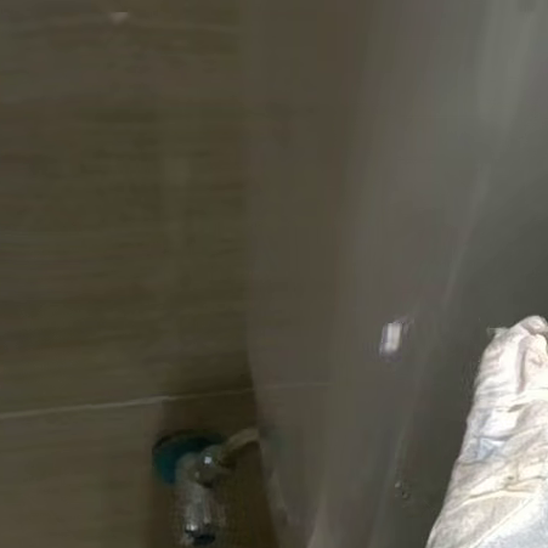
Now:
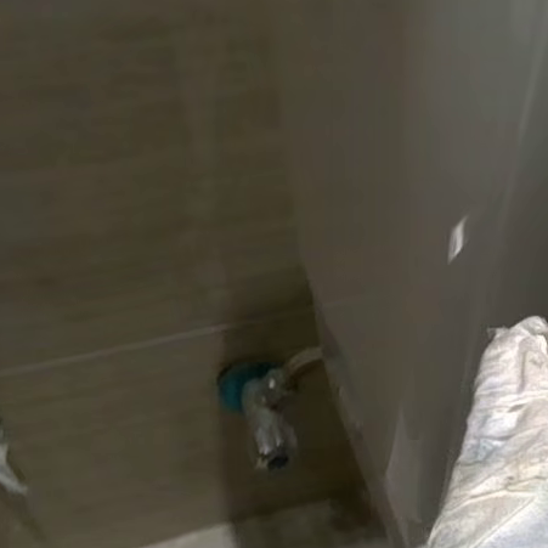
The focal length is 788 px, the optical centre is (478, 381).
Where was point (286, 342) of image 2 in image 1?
[228, 420]
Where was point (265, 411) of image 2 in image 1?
[197, 486]
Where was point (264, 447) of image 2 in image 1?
[191, 523]
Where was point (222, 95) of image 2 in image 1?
[194, 181]
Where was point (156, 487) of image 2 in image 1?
out of view
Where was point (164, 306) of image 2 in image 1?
[108, 373]
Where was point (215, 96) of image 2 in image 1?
[186, 181]
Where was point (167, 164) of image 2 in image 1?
[130, 238]
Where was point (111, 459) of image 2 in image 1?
[30, 520]
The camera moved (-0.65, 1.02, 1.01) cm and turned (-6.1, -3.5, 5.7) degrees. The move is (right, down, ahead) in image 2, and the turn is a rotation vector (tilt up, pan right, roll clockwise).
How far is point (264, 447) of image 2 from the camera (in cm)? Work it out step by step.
Same point in image 1: (191, 523)
Lens distortion: small
With the camera's turn undone = (191, 523) rotated by (6.1, 3.5, -5.7) degrees = (259, 460)
Disparity in y = 460 − 447 = 13 px
Pixels from centre = 460 − 381 = 79 px
Depth = (focal length × move down − pixels from centre × move ahead) ÷ disparity = (788 × 1.02 − 79 × 1.01) ÷ 13 = (803.76 − 79.79) ÷ 13 = 723.97 ÷ 13 = 55.7 cm
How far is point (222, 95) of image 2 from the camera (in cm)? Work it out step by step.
Same point in image 1: (194, 181)
Lens distortion: small
With the camera's turn undone = (194, 181) rotated by (6.1, 3.5, -5.7) degrees = (217, 122)
Disparity in y = 122 − 95 = 27 px
Pixels from centre = 122 − 381 = -259 px
Depth = (focal length × move down − pixels from centre × move ahead) ÷ disparity = (788 × 1.02 − (-259) × 1.01) ÷ 27 = (803.76 − (-261.59)) ÷ 27 = 1065.35 ÷ 27 = 39.5 cm
